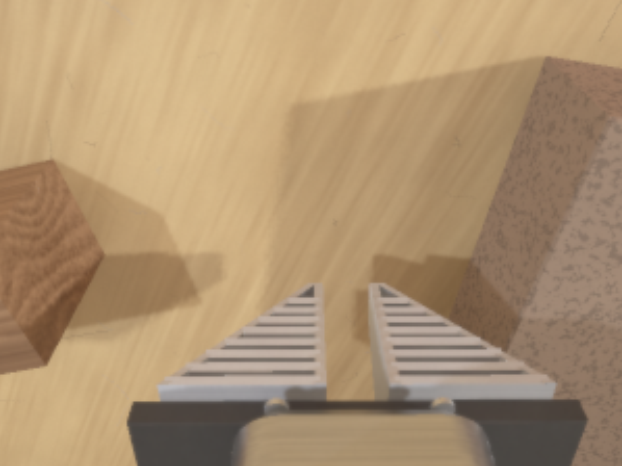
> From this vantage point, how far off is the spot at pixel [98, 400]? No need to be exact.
10 in
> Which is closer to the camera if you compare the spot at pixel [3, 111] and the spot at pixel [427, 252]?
the spot at pixel [3, 111]
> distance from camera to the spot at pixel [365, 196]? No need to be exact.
7 in
